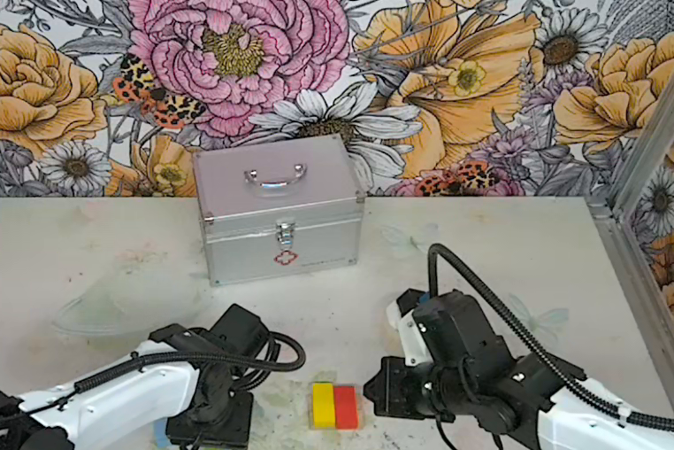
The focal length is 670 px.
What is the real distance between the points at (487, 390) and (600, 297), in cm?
60.3
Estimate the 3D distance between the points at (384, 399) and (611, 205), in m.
0.791
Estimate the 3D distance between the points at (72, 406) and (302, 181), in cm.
61.0
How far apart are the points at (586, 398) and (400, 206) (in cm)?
75.3
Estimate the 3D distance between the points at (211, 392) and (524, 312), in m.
0.628
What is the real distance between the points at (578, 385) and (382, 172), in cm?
70.4
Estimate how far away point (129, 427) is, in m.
0.576
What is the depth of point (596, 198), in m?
1.284
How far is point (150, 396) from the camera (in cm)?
58.9
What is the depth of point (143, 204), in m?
1.267
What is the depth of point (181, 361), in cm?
62.6
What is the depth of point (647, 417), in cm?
53.5
